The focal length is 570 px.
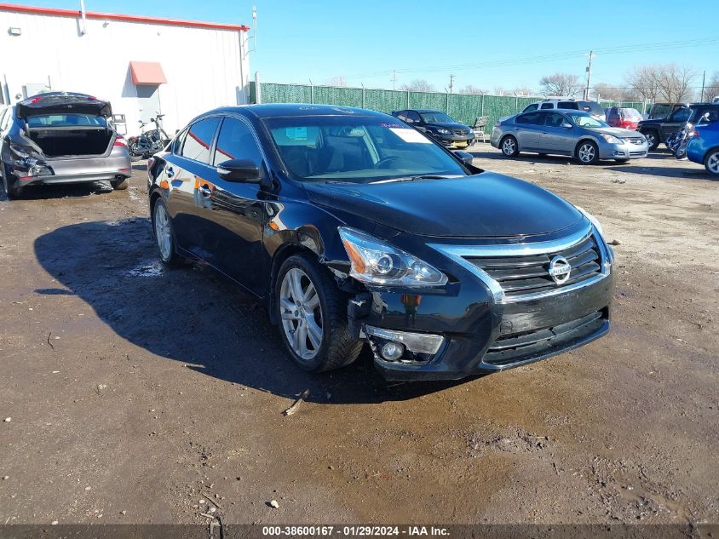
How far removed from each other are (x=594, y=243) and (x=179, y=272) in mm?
4008

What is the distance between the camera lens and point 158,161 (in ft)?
19.7

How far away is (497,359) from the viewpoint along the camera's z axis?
2982mm

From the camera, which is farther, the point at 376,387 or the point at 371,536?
the point at 376,387

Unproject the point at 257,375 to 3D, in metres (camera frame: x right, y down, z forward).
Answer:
(-0.65, 0.67, 3.64)

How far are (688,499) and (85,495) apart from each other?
2.65 metres

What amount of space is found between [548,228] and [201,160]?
307 cm

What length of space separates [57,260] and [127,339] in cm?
277

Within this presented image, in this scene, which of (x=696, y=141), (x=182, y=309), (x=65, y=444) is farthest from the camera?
(x=696, y=141)

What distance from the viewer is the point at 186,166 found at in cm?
518

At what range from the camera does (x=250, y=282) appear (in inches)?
163

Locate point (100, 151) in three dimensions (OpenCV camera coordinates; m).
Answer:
(-4.74, -2.17, 10.52)

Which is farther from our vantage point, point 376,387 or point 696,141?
point 696,141

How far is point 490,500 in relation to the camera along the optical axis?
252 centimetres

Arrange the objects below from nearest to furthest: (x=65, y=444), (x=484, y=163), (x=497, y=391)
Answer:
(x=65, y=444) < (x=497, y=391) < (x=484, y=163)

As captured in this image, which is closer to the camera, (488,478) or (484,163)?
(488,478)

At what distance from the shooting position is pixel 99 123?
1084 cm

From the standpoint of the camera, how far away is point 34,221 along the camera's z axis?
8433mm

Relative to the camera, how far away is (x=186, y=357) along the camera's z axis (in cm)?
391

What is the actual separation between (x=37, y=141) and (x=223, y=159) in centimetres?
747

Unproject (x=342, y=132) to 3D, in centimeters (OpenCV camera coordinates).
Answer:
(-13, -106, 441)

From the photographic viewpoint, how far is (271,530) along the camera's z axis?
235 centimetres

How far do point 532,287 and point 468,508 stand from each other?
115 centimetres
